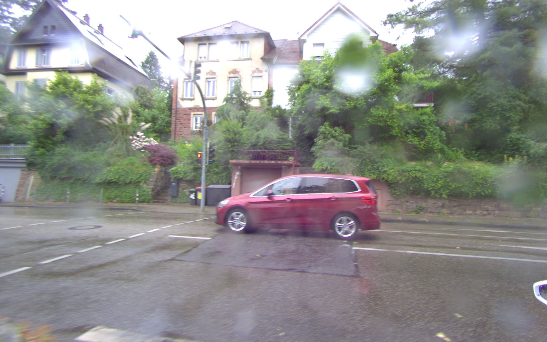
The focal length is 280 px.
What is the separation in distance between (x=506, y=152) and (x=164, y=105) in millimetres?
27092

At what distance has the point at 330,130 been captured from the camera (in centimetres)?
1547

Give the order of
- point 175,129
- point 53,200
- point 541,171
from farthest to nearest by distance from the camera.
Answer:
point 175,129
point 53,200
point 541,171

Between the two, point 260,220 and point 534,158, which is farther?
point 534,158

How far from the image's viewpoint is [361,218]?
268 inches

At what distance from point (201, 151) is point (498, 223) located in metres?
13.4

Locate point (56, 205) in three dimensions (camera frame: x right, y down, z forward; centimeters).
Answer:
(-1186, 170, 1517)

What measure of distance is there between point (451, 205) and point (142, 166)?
1728 centimetres

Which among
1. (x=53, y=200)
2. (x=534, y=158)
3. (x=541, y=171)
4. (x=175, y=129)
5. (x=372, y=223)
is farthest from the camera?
(x=175, y=129)

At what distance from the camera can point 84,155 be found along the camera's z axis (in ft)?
56.7

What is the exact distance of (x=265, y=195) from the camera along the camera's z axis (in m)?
7.29

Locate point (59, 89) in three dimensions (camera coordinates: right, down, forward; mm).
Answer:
(-13948, -5172, 18072)

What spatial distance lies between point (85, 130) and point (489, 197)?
1010 inches

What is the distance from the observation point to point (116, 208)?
14.4 metres

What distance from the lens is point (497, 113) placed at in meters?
16.6

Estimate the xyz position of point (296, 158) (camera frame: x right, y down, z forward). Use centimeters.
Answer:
(136, -93, 1814)

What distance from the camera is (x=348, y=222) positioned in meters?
6.87

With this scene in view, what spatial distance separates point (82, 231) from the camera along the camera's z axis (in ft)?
56.1

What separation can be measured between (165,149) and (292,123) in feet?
29.5

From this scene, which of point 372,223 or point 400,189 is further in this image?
point 400,189

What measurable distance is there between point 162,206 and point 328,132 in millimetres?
9727

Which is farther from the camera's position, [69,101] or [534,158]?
[69,101]

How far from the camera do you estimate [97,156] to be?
57.6ft
